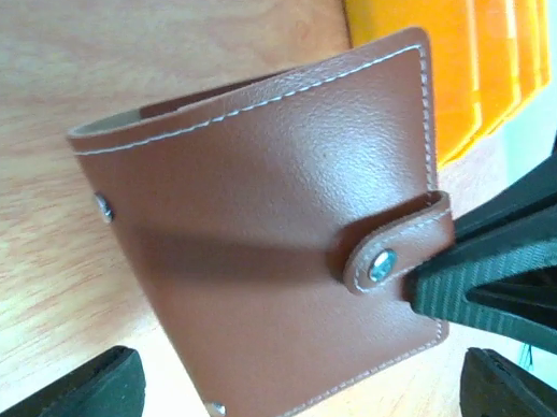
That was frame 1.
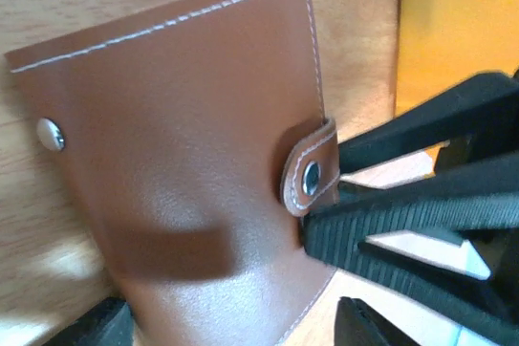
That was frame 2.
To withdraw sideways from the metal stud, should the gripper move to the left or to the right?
right
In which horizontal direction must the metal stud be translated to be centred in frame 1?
left
